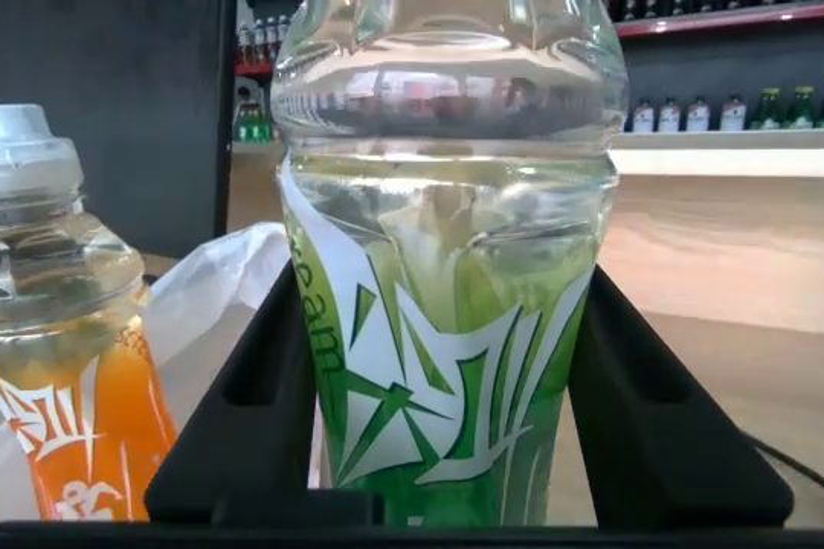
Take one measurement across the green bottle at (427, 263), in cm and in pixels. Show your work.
True span ≈ 5.3 cm
Edges: (293, 263), (595, 263)
Span in pixels = 595 - 293 = 302 px
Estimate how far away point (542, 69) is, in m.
0.07
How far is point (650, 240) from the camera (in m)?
0.48
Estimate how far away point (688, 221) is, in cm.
46.1
